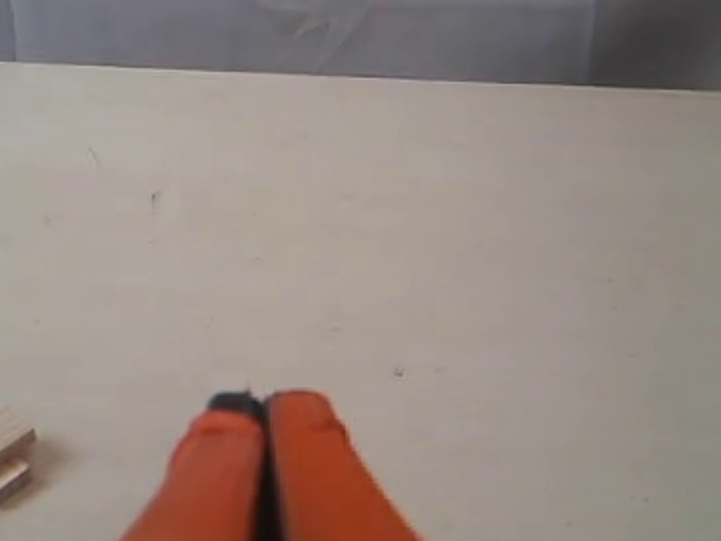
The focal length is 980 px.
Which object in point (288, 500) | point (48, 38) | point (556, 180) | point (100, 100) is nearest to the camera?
point (288, 500)

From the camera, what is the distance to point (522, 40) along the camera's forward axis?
82.2 centimetres

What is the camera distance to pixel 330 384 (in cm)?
42.3

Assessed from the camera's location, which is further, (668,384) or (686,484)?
(668,384)

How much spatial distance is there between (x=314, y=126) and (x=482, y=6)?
9.80 inches

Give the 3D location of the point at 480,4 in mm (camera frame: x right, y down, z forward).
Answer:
(98, -217, 803)

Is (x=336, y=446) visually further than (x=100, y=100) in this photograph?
No

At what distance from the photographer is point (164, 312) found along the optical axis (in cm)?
45.7

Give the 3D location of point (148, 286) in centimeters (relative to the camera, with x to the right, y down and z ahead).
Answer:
(-10.3, 0.8, 47.2)

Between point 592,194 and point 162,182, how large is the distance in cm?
24.7

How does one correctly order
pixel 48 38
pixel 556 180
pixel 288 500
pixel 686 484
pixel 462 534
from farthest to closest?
pixel 48 38 > pixel 556 180 > pixel 686 484 > pixel 462 534 > pixel 288 500

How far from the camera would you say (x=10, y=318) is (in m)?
0.444

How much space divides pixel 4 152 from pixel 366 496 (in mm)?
533

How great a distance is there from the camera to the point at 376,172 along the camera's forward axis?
585 millimetres

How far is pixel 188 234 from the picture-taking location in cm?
51.3

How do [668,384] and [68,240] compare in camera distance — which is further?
[68,240]

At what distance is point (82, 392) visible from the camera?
0.408 m

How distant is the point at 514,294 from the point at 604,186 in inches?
5.22

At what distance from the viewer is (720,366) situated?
45.5 cm

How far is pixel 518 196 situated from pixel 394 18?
29.6 cm

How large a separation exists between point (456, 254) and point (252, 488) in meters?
0.426

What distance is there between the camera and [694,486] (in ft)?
1.288

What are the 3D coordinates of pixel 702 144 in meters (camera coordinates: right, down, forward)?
(0.215, -0.080, 0.643)
